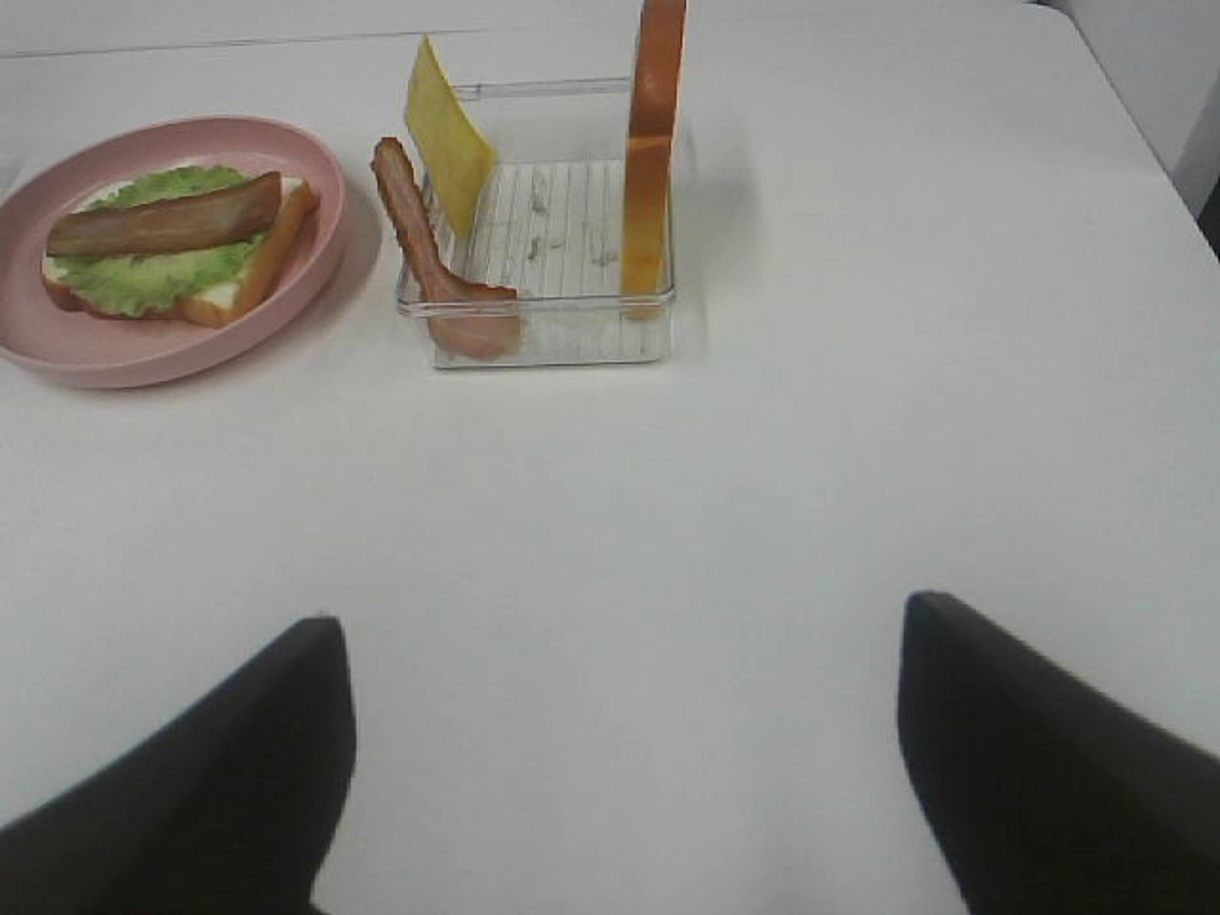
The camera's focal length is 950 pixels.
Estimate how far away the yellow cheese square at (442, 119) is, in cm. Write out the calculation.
True size ≈ 8.9 cm
Opposite edges: (417, 54), (477, 207)
Size in the image = √((477 - 417)² + (207 - 54)²) = 164 px
Distance = focal length × true size / size in the image = 950 × 8.9 / 164 = 51.6 cm
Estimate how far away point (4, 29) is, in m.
0.74
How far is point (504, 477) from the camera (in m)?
0.44
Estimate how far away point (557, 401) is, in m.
0.47
